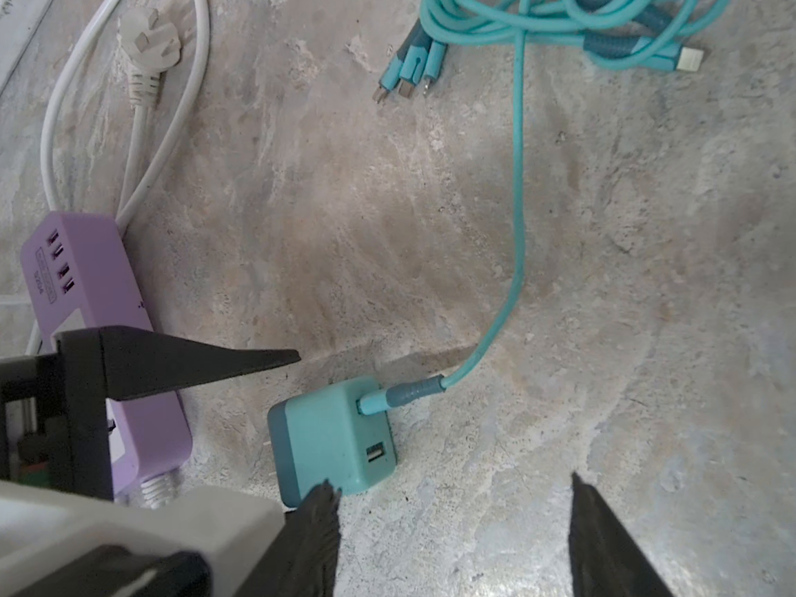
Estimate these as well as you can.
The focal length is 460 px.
Which wording, closer to or farther from, turns 'the white plug located at (150, 44) is ___ the lens than the teal plug located at (330, 443)' into a correct statement?
1. farther from
2. closer to
1.
Which direction should a lid resting on the white plug located at (150, 44) be shifted in the image to cover the teal plug located at (330, 443) instead, right or left?
1. right
2. left
1.
If the purple power strip located at (82, 285) and the teal plug located at (330, 443) traded places in a tray, with the teal plug located at (330, 443) moving to where the purple power strip located at (82, 285) is, which way in the image would the teal plug located at (330, 443) move, right or left?
1. left
2. right
1.
